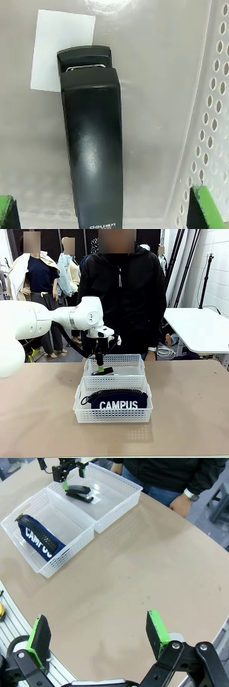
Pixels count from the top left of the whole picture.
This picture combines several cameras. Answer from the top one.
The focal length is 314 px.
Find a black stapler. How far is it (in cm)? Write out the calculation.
Pixel: (89, 143)
Edges: (67, 144), (121, 138)
Apparent size = sqrt((121 - 67)^2 + (144 - 138)^2) = 54 px
Real size: about 2.7 cm
Distance = focal length * real size / apparent size = 314 * 2.7 / 54 = 15.7 cm
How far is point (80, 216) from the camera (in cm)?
18.3
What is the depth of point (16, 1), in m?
0.183
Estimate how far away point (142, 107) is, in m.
0.210
